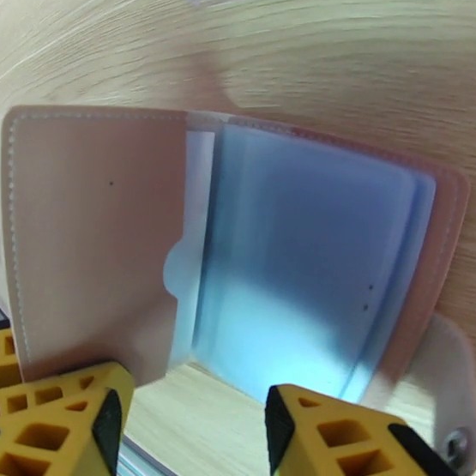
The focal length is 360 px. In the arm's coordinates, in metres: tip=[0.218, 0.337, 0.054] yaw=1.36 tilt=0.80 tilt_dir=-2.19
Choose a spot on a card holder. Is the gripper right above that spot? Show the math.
Card holder: at (306, 243)
Spot straight below the gripper: (281, 342)
Offset right in the picture ≈ 0.007 m
Offset up in the picture ≈ 0.038 m
Picture right, in the arm's axes = (cos(yaw), sin(yaw)) = (cos(1.36), sin(1.36)) = (0.209, 0.978)
Picture up, in the arm's axes = (-sin(yaw), cos(yaw)) = (-0.978, 0.209)
Move = offset right × picture right + offset up × picture up = 0.007 × (0.209, 0.978) + 0.038 × (-0.978, 0.209) = (-0.036, 0.015) m
Target = tip + move = (0.218, 0.337) + (-0.036, 0.015) = (0.182, 0.352) m
Length of the move = √((-0.036)² + 0.015²) = 0.039 m
Lined up (within 0.02 m)? 0.039 ≥ 0.02, so no
